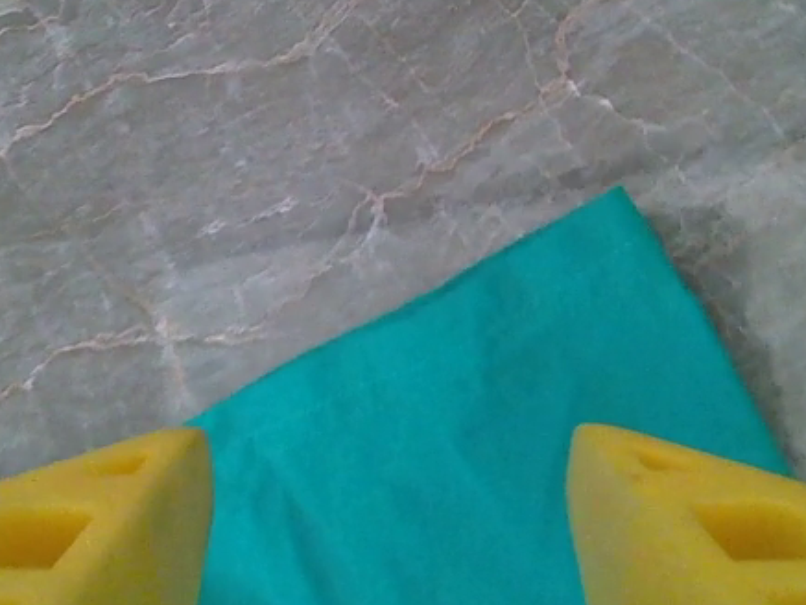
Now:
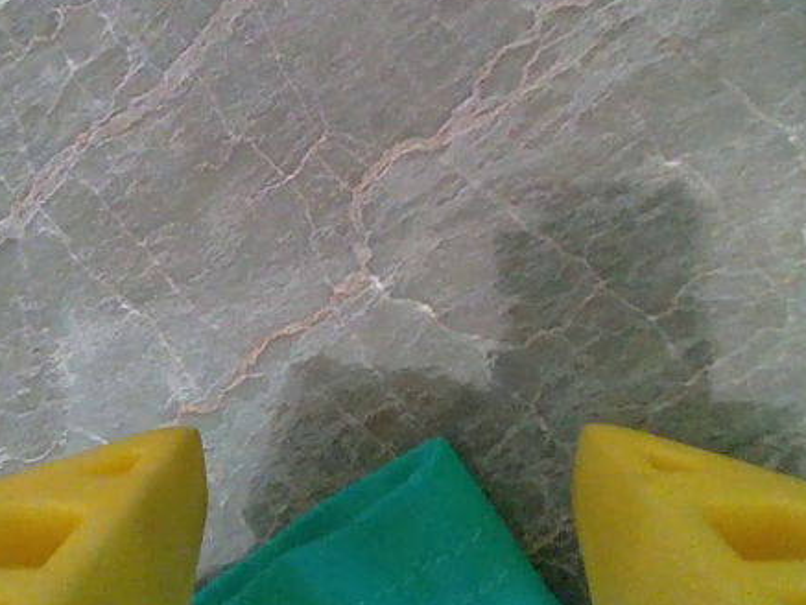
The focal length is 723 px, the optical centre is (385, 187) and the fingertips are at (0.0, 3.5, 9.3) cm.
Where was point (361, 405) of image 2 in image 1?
[556, 165]
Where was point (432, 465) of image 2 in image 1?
[606, 199]
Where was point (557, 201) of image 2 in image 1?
[704, 32]
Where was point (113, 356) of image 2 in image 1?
[376, 134]
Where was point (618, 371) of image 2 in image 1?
[738, 143]
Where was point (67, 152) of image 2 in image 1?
out of view
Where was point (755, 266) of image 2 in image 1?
out of view
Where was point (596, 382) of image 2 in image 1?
[722, 150]
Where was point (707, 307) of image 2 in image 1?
[804, 101]
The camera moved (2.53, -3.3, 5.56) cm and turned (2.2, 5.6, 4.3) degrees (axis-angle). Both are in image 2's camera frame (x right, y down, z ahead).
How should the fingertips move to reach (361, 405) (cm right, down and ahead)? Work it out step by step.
Same point in image 1: (556, 165)
Lens distortion: small
With the camera's turn undone = (556, 165) rotated by (-2.2, -5.6, -4.3) degrees = (482, 183)
Disparity in y = 183 - 405 = -222 px
Pixels from centre = 183 - 187 = -4 px
Depth = (focal length * move down - pixels from centre * move ahead) / disparity = (723 * (-3.3) - (-4) * 5.56) / (-222) = (-2385.9 - (-22.24)) / (-222) = -2363.66 / (-222) = 10.6 cm
Right of the camera = (x - centre x) * depth / focal length = (361 - 385) * 10.6 / 723 = -0.4 cm
Down from the camera = (y - centre y) * depth / focal length = (405 - 187) * 10.6 / 723 = 3.2 cm
Offset = (right, down, depth) - fingertips = (-0.4, 3.2, 10.6) - (0.0, 3.5, 9.3) = (-0.4, -0.3, 1.3) cm
Would closing now pinch that exact spot? maybe
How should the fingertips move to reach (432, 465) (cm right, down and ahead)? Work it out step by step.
Same point in image 1: (606, 199)
Lens distortion: small
With the camera's turn undone = (606, 199) rotated by (-2.2, -5.6, -4.3) degrees = (532, 213)
Disparity in y = 213 - 465 = -252 px
Pixels from centre = 213 - 187 = 26 px
Depth = (focal length * move down - pixels from centre * move ahead) / disparity = (723 * (-3.3) - 26 * 5.56) / (-252) = (-2385.9 - 144.56) / (-252) = -2530.46 / (-252) = 10.0 cm
Right of the camera = (x - centre x) * depth / focal length = (432 - 385) * 10.0 / 723 = 0.7 cm
Down from the camera = (y - centre y) * depth / focal length = (465 - 187) * 10.0 / 723 = 3.8 cm
Offset = (right, down, depth) - fingertips = (0.7, 3.8, 10.0) - (0.0, 3.5, 9.3) = (0.7, 0.3, 0.7) cm
Would closing now pinch that exact spot? maybe
